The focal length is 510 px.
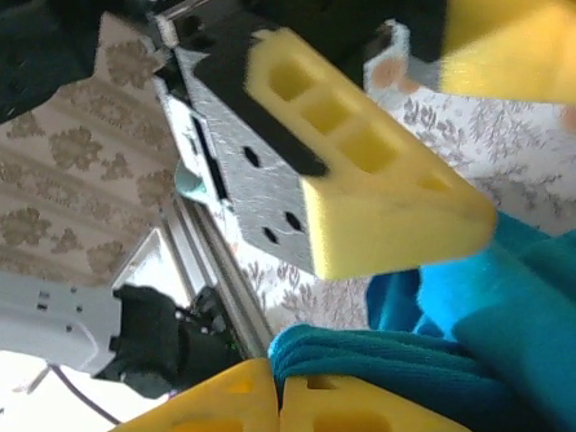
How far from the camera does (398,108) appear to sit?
1.636ft

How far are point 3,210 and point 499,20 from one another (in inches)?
27.15

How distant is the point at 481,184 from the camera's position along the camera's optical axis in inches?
16.03

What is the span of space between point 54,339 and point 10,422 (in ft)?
2.058

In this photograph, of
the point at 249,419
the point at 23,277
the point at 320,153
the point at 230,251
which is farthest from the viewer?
the point at 230,251

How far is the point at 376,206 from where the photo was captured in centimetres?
9.8

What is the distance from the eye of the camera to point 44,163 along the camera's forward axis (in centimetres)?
65.9

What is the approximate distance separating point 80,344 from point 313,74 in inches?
14.41

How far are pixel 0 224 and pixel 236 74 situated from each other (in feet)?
2.264

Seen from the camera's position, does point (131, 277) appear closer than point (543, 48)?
No

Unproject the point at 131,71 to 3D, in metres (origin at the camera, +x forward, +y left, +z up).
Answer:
(0.641, 0.204, 0.187)

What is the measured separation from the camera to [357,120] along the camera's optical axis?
0.106 meters

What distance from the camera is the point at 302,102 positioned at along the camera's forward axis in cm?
10.5

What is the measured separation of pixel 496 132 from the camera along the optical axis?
41.3cm

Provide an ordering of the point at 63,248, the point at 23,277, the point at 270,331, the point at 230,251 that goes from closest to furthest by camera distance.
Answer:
1. the point at 23,277
2. the point at 270,331
3. the point at 230,251
4. the point at 63,248

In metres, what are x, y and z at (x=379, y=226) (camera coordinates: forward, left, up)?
(0.102, -0.018, -0.002)

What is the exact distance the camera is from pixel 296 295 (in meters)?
0.505

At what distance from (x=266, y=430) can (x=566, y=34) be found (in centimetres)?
12.7

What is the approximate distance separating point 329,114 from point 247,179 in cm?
2.4

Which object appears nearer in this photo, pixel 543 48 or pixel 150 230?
pixel 543 48

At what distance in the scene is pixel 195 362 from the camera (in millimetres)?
485

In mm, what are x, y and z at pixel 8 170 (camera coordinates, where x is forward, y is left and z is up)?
(642, 366, 60)

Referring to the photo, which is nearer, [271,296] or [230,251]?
[271,296]
